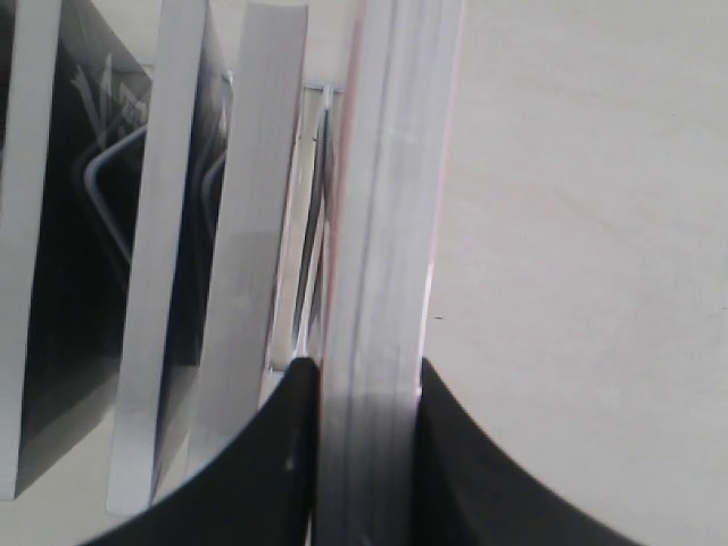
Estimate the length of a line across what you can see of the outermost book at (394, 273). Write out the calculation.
True size ≈ 1.5 cm
Opposite edges: (335, 267), (430, 277)
Apparent size = √((430 - 335)² + (277 - 267)²) = 96 px
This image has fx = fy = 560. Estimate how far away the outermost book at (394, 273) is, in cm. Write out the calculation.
Distance from the camera = focal length × true size / apparent size = 560 × 1.5 / 96 = 8.8 cm
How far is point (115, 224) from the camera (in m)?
0.205
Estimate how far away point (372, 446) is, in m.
0.085
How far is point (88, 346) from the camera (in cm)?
20.4
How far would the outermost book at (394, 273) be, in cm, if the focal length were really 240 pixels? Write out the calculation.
Distance from the camera = focal length × true size / apparent size = 240 × 1.5 / 96 = 3.8 cm
